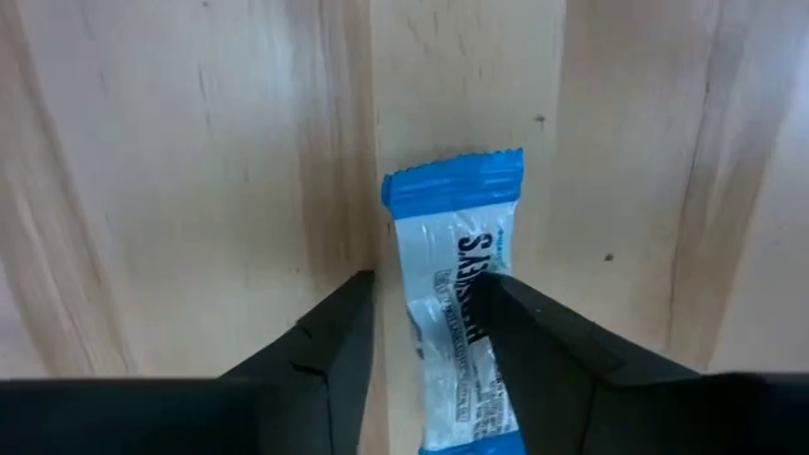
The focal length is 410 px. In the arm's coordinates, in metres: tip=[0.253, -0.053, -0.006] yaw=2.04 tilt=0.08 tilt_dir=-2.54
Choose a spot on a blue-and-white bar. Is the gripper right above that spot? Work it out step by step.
Blue-and-white bar: pixel (454, 330)
Going straight down, the gripper lands at: (442, 296)
Gap right in the picture ≈ 0.003 m
Gap up in the picture ≈ -0.004 m
Picture right, in the arm's axes = (cos(yaw), sin(yaw)) = (cos(2.04), sin(2.04)) = (-0.452, 0.892)
Picture up, in the arm's axes = (-sin(yaw), cos(yaw)) = (-0.892, -0.452)
Move = gap right × picture right + gap up × picture up = 0.003 × (-0.452, 0.892) + (-0.004) × (-0.892, -0.452) = (0.002, 0.004) m
Goal = tip + move = (0.253, -0.053) + (0.002, 0.004) = (0.255, -0.049) m
Distance to move = √(0.002² + 0.004²) = 0.004 m
Lined up (within 0.02 m)? 0.004 < 0.02, so yes
